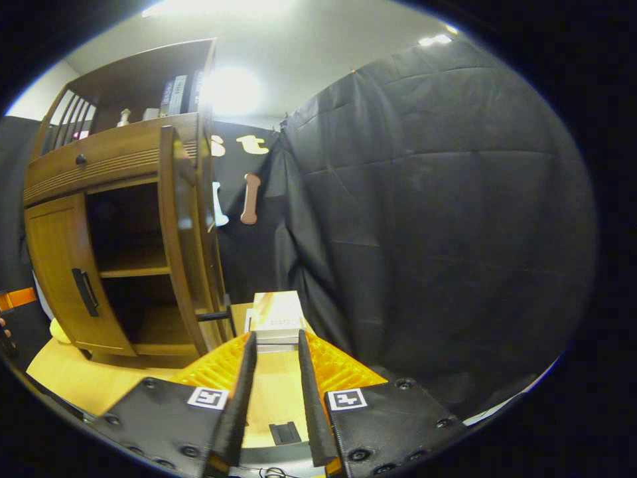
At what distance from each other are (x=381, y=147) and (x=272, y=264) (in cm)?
92.1

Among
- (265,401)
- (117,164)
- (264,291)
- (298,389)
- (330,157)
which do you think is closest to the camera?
(117,164)

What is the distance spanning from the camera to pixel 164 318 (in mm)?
501

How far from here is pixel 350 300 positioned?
3.153 ft

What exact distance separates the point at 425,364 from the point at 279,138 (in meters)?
1.768

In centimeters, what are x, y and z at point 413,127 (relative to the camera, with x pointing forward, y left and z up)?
(59.3, -35.0, 42.8)

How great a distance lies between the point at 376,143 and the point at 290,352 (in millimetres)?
907

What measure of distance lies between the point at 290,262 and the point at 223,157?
0.821 meters

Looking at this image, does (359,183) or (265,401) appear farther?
(359,183)

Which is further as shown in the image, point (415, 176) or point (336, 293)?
point (336, 293)

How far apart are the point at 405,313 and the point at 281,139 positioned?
1.476m

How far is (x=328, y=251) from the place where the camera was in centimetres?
108.5

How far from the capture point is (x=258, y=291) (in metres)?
1.101

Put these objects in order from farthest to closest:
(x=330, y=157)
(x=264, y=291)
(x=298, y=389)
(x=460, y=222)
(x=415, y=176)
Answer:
(x=264, y=291), (x=330, y=157), (x=415, y=176), (x=460, y=222), (x=298, y=389)

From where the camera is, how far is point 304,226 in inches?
49.43

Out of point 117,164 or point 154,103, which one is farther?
point 154,103

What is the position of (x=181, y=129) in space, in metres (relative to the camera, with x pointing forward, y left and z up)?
(0.304, 0.255, 0.251)

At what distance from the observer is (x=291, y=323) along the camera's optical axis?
59.3 cm

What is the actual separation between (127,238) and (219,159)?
730 mm

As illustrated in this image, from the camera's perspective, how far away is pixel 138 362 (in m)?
0.386

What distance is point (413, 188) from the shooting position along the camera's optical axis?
656 mm

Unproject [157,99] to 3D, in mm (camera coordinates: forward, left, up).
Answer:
(419, 515, 566)

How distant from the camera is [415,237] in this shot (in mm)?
674
